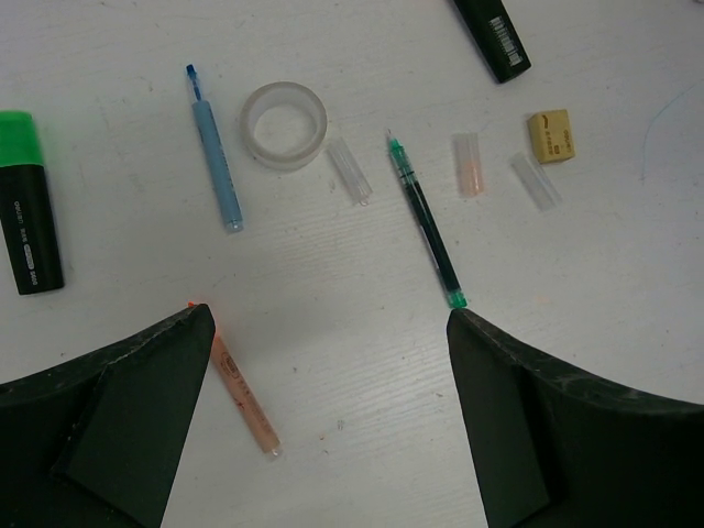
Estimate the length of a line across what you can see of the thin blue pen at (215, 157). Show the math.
True size ~ 10.6 cm
Endpoints: (189, 65), (236, 231)
Size in the image = sqrt((236 - 189)**2 + (231 - 65)**2) = 173 px
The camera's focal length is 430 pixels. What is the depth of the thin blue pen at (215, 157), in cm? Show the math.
Distance from the camera = focal length * true size / size in the image = 430 * 10.6 / 173 = 26.3 cm
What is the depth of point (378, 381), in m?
0.275
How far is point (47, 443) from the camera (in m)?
0.070
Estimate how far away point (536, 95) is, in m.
0.292
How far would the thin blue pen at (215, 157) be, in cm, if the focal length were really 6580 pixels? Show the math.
Distance from the camera = focal length * true size / size in the image = 6580 * 10.6 / 173 = 403.2 cm
